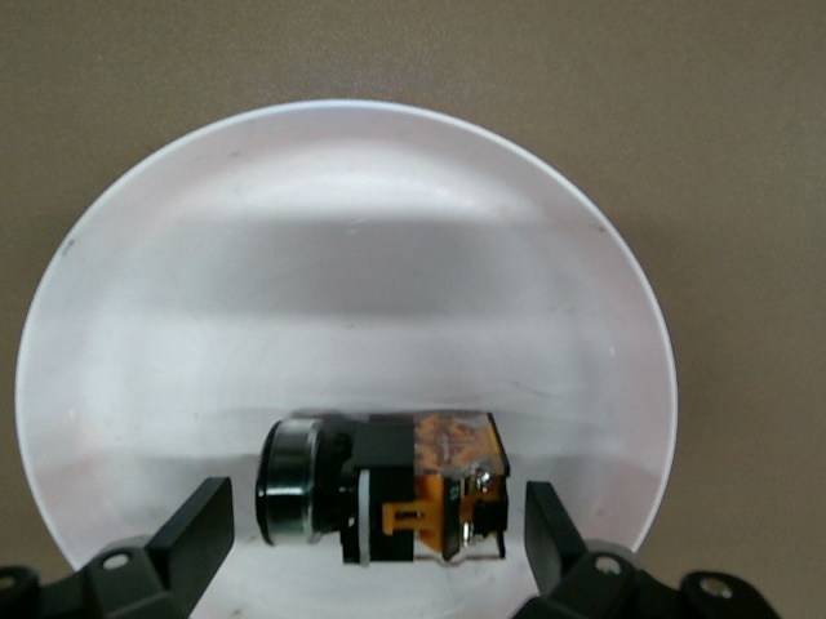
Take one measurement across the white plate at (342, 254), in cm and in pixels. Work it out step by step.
True span ≈ 17.7 cm
Edge pixels: (20, 359), (671, 359)
Apparent span = 671 - 20 = 651 px
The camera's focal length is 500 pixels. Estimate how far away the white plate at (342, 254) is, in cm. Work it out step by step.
Distance = focal length × true span / apparent span = 500 × 17.7 / 651 = 13.6 cm
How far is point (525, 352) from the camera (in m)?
0.16
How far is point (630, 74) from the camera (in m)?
0.14
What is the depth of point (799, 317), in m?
0.16
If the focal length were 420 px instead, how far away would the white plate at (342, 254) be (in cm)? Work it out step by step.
Distance = focal length × true span / apparent span = 420 × 17.7 / 651 = 11.4 cm
